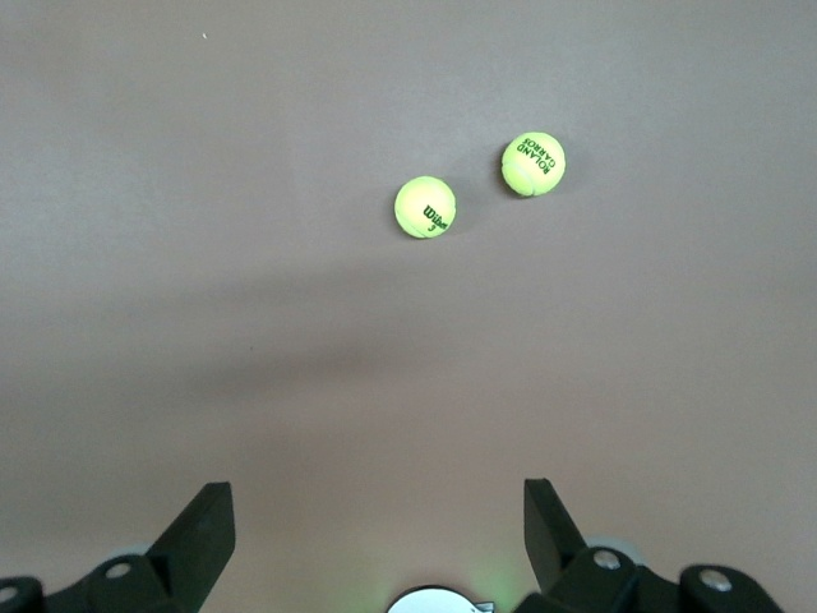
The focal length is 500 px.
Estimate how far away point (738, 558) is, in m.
0.70
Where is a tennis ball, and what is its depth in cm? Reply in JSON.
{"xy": [534, 153], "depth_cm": 51.7}
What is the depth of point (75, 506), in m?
0.68
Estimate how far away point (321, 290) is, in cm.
61.1
